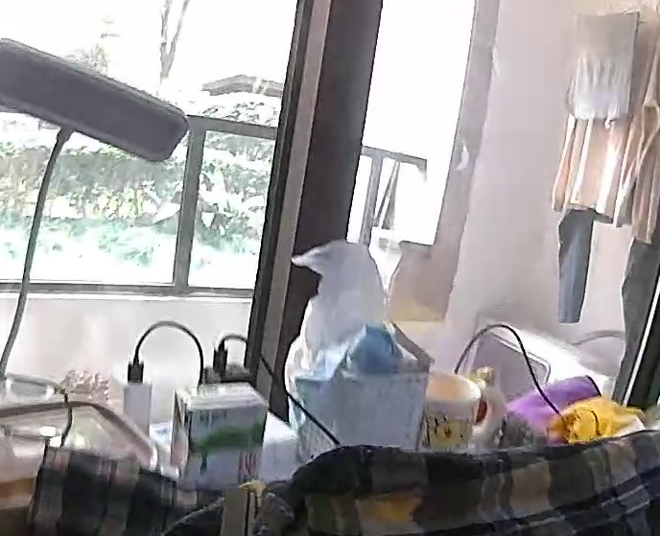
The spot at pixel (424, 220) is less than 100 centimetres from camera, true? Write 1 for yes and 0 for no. 0
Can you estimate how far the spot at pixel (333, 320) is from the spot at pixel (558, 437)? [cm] 30.7 centimetres.
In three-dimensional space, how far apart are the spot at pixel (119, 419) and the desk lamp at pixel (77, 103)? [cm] 25.4 centimetres.
